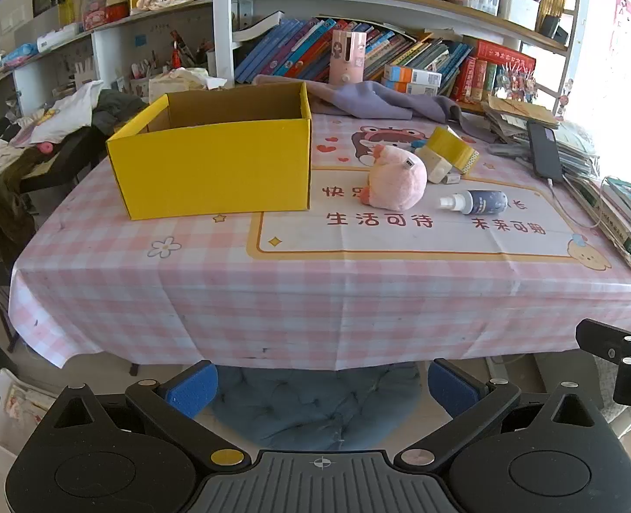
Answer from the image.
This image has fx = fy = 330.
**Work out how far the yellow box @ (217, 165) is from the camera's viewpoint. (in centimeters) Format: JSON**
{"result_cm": 34}

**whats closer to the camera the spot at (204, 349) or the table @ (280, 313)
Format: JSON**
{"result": "table @ (280, 313)"}

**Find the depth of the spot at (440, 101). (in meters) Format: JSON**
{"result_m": 0.72}

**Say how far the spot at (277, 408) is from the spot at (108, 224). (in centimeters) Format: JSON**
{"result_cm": 70}

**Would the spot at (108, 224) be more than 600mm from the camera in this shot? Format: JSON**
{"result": false}

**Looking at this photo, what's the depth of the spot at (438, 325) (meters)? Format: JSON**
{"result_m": 0.38}

